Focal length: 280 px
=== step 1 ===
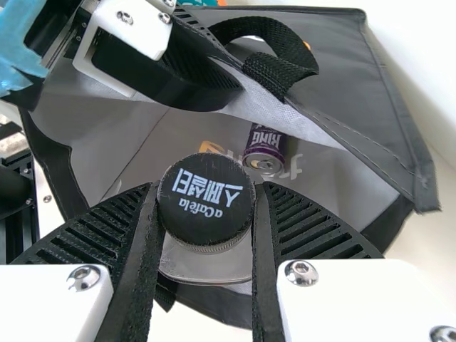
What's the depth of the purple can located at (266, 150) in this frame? 0.347 m
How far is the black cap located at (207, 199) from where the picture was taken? 0.105 m
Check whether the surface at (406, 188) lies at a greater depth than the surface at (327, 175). no
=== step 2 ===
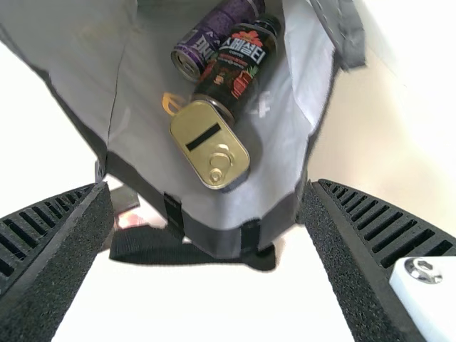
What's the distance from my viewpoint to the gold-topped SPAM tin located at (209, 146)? 0.299 m
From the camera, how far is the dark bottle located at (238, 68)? 0.319 m
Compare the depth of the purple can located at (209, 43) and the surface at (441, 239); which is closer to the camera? the surface at (441, 239)
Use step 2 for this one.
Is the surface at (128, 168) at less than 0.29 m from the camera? yes
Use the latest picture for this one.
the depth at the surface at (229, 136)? 0.299 m
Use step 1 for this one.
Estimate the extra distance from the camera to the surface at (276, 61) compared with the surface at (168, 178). 0.039 m
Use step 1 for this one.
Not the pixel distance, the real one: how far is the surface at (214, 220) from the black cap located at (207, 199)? 0.008 m
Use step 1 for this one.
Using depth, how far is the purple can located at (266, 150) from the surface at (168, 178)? 0.251 m
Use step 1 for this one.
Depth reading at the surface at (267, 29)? 0.216 m
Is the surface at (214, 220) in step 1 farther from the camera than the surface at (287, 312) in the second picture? no
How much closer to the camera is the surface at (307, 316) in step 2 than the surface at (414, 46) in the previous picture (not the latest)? 0.073 m
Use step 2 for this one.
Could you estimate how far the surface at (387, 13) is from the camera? 0.346 m
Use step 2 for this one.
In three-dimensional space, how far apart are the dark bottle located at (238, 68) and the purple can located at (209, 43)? 0.074 m
